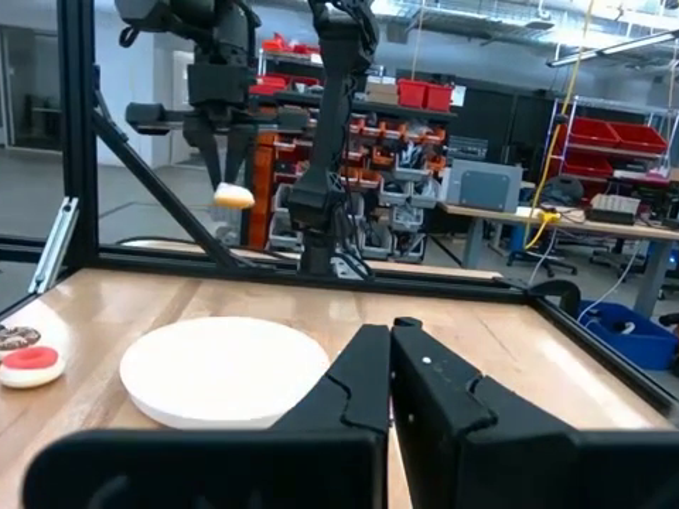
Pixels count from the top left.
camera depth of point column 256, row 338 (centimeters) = 50.7
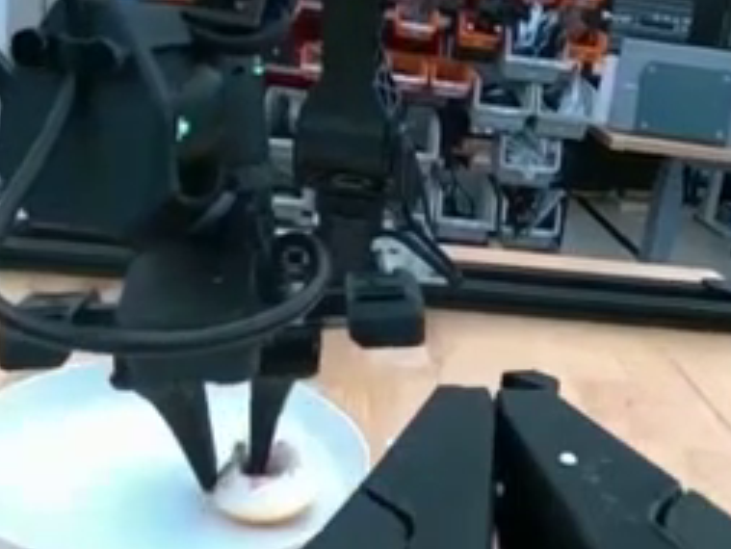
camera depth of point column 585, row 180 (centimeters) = 256.3
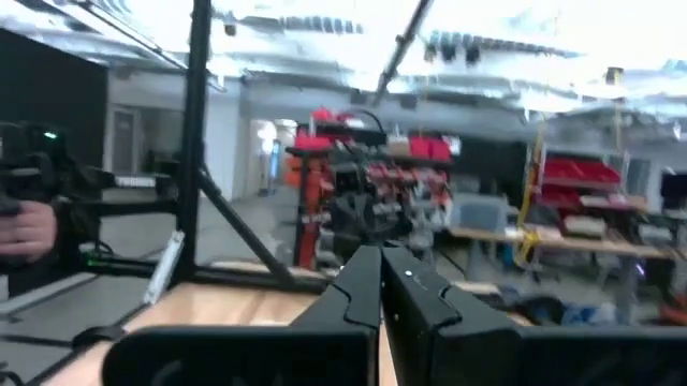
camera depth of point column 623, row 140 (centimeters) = 399.6
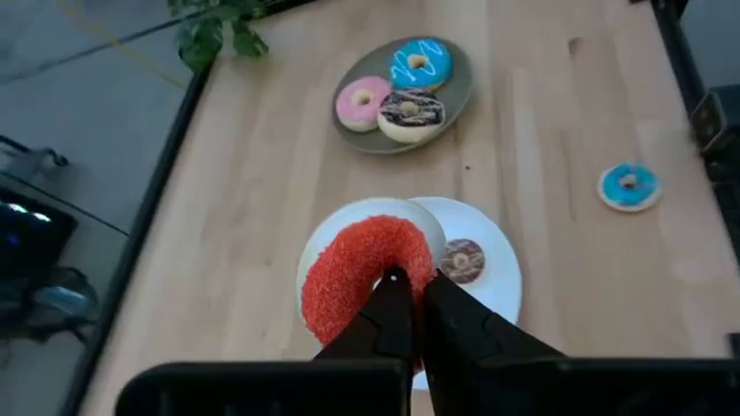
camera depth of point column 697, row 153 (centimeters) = 35.5
